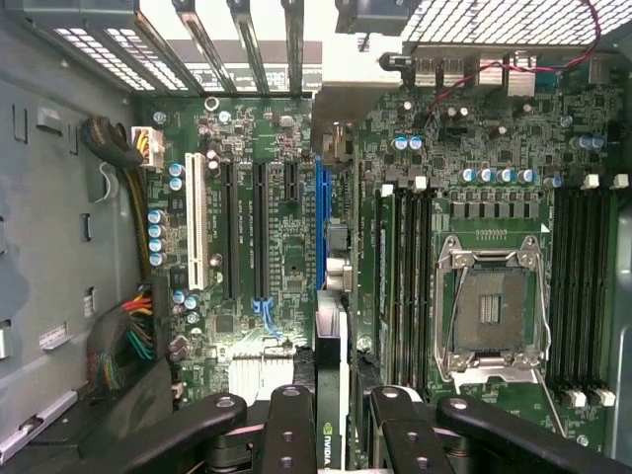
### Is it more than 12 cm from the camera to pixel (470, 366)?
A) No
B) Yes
B) Yes

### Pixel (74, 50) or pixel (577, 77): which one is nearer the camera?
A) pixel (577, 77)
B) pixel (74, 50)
B) pixel (74, 50)

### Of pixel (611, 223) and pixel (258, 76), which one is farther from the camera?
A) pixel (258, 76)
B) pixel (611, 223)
B) pixel (611, 223)

